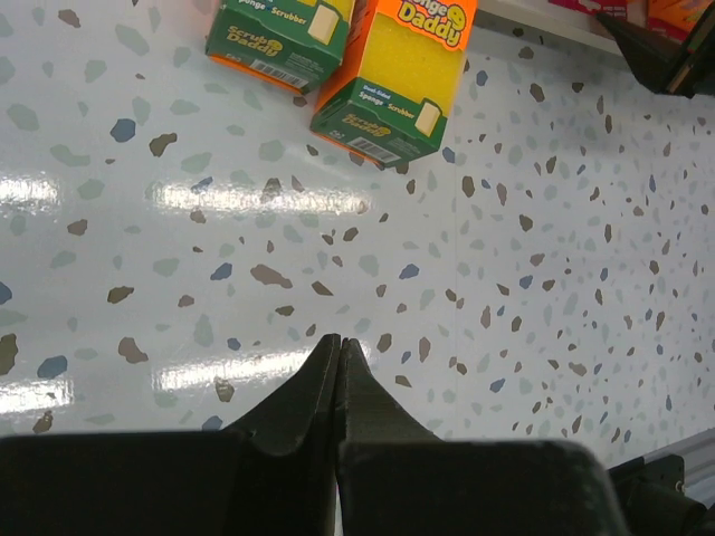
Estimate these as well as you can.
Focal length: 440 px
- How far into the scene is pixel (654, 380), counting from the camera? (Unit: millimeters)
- Roughly 527 millimeters from the viewpoint.
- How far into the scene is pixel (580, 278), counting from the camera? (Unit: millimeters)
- Roughly 457 millimeters from the viewpoint.
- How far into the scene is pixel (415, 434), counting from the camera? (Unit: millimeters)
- Roughly 70 millimeters from the viewpoint.
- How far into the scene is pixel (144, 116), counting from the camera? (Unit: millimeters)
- Roughly 265 millimeters from the viewpoint.
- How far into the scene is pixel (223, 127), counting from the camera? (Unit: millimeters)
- Roughly 287 millimeters from the viewpoint.
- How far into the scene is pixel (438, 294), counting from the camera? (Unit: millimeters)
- Roughly 372 millimeters from the viewpoint.
